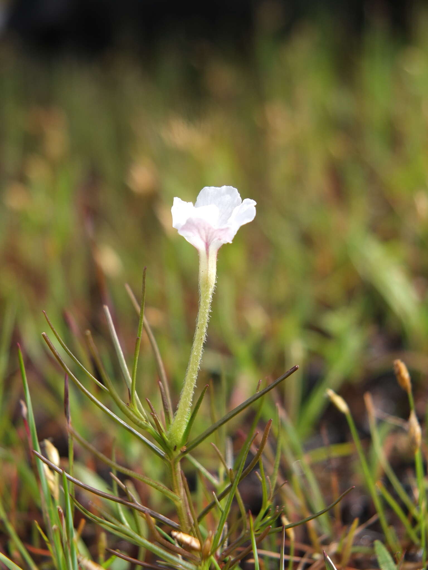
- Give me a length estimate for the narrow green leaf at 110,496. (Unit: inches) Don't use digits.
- one inch
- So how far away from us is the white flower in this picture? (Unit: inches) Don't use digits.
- five inches
